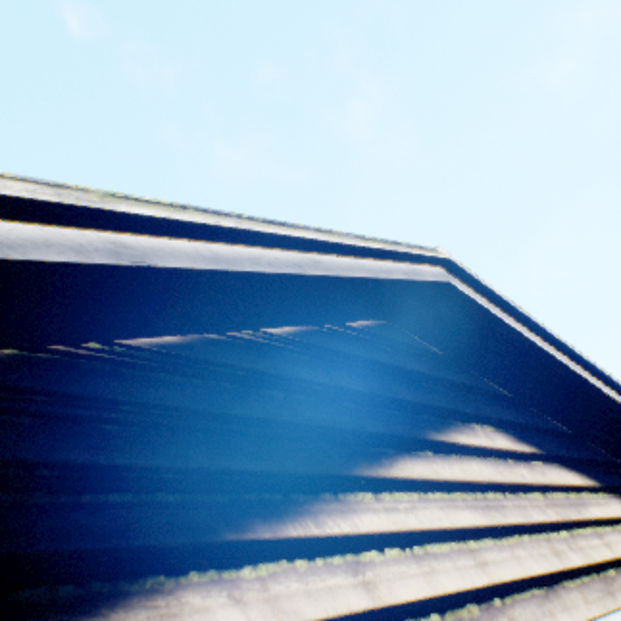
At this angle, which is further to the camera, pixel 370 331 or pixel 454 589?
pixel 370 331

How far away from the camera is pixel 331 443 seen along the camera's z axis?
2.77 m

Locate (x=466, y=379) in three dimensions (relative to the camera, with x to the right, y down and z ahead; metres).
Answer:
(1.15, 0.52, 4.38)

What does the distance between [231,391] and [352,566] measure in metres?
0.85

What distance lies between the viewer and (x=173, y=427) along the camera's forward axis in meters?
2.25

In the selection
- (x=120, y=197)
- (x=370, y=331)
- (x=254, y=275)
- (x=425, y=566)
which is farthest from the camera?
(x=370, y=331)

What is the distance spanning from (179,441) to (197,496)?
225 millimetres

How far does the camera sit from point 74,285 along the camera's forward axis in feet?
5.84

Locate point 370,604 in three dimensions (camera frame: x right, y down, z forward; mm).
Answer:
(226, 1091, 2203)

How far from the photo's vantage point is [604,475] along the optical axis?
4.89m

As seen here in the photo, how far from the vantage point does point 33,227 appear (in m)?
1.70

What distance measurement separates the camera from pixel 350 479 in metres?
2.67

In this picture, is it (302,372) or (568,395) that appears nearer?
(302,372)

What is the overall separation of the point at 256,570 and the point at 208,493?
305 millimetres

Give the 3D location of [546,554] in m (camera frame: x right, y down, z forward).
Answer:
(1.35, 1.40, 3.30)

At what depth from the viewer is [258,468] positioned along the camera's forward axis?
2.37m

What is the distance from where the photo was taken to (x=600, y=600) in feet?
10.9

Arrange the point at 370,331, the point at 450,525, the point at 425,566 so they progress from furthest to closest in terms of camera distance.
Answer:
the point at 370,331 → the point at 450,525 → the point at 425,566

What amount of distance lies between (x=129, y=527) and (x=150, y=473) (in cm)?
22

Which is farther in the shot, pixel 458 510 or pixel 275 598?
pixel 458 510

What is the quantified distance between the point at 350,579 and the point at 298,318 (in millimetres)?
1410

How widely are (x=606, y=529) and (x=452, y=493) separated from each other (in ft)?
5.88

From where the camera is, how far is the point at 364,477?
2741 mm
